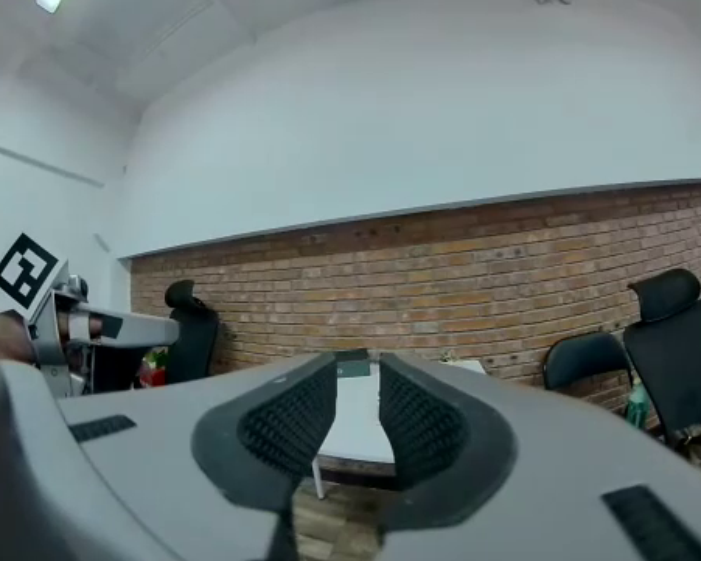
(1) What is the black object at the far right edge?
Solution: It is a black office chair with a headrest.
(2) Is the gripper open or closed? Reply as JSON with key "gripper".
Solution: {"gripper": "open"}
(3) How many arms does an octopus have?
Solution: An octopus has eight arms.
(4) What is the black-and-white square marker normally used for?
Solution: It is normally used to let a camera identify and track an object's position and orientation.
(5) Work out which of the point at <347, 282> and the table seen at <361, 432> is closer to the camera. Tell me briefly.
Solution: It looks like the table seen at <361, 432> is nearer.
